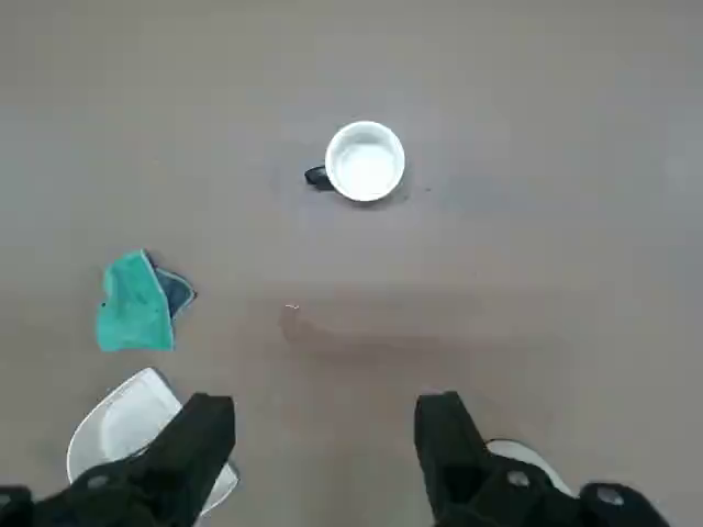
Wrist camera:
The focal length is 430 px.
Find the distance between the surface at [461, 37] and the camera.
56.9 cm.
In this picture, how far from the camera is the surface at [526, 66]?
57.3 cm.
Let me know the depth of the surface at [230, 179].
59.7 cm.
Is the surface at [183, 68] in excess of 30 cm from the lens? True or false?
True.
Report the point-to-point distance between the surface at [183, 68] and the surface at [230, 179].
16.1 cm.
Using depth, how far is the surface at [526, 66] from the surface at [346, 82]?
24.6 cm.
